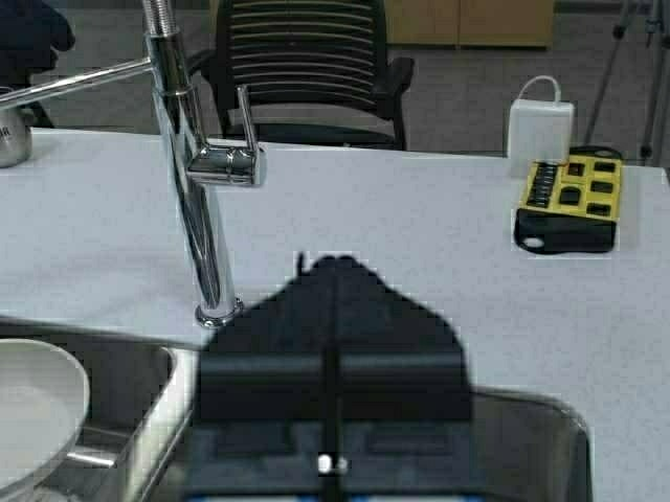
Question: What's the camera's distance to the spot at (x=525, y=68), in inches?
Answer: about 137.4 in

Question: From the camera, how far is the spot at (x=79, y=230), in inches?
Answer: about 34.3 in

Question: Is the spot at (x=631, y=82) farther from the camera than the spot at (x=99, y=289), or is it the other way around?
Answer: the spot at (x=631, y=82)

